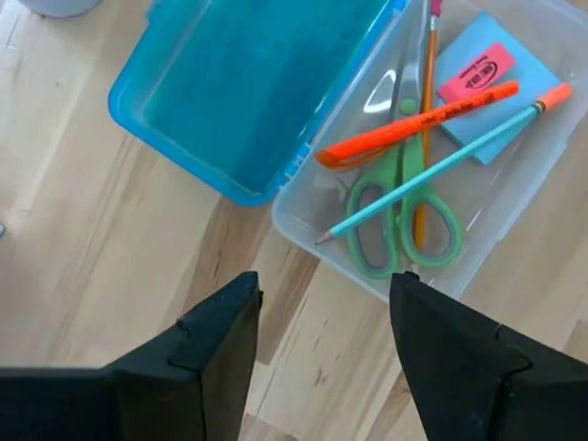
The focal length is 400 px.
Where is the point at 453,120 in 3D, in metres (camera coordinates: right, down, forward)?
(0.108, -0.067, 0.267)

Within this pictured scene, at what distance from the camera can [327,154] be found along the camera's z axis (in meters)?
0.256

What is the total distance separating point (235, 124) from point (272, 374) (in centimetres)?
18.5

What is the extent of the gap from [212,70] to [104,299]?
0.625 feet

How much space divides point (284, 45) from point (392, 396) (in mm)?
264

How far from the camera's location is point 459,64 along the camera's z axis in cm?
26.8

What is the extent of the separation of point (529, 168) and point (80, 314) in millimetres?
347

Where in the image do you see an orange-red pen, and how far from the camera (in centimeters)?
(415, 126), 25.7 centimeters

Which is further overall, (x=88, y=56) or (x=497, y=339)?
(x=88, y=56)

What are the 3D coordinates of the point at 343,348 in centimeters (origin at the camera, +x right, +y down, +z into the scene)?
(3.6, 9.3, 28.7)

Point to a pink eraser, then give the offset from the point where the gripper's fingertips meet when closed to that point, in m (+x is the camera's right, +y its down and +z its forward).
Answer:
(474, 75), offset (0.111, -0.117, 0.156)

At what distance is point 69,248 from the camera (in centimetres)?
30.4

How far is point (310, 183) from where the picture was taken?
0.286m

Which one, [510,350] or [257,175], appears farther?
[257,175]

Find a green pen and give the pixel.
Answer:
(453, 159)

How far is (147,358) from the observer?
0.200ft

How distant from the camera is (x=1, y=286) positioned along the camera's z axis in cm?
30.9

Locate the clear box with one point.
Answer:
(587, 74)

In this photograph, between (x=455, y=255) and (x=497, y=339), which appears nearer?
(x=497, y=339)

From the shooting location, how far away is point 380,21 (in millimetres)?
279

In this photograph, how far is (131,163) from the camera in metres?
0.299

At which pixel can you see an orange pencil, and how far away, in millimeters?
(429,74), 271 millimeters
